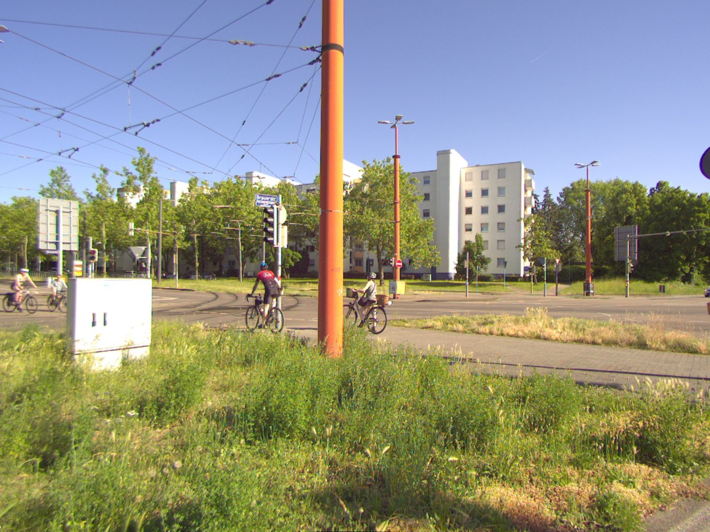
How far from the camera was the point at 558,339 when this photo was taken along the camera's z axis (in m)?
10.4

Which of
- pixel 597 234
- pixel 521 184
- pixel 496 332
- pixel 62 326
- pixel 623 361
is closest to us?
pixel 62 326

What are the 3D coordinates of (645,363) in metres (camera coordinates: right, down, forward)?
(4.97, 1.60, 7.45)

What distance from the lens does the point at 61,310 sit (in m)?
6.63

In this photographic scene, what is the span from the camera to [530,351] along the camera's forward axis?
8.49 meters

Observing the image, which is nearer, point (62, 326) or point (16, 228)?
point (62, 326)

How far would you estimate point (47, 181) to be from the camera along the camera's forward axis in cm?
5497

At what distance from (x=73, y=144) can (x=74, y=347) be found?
33.8 feet

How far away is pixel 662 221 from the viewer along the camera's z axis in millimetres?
56978

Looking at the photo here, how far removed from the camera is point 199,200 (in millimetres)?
60036

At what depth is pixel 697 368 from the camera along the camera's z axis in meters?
7.12

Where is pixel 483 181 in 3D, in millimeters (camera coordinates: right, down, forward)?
(21109, -13300, 72119)

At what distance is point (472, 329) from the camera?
39.4 ft

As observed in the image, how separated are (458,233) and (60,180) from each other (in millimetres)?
58293

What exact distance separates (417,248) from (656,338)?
143 feet

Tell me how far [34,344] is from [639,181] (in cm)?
8926

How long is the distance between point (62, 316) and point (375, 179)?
167 feet

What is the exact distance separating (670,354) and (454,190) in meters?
66.3

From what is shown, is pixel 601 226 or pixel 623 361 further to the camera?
pixel 601 226

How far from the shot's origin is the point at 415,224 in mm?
56829

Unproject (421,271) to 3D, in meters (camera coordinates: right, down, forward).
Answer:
(10.24, 0.84, 67.21)

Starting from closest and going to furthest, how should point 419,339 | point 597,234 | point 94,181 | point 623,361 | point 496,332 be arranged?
point 623,361
point 419,339
point 496,332
point 94,181
point 597,234

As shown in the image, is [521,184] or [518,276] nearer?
[518,276]
